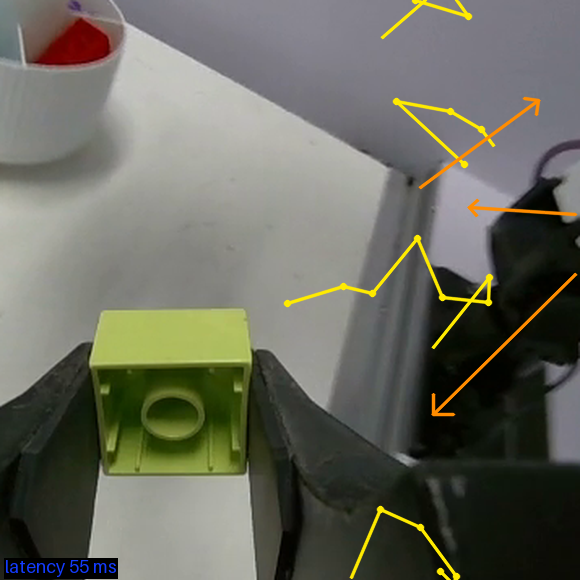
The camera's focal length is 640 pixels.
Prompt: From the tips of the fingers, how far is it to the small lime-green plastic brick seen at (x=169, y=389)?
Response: ~2.2 cm

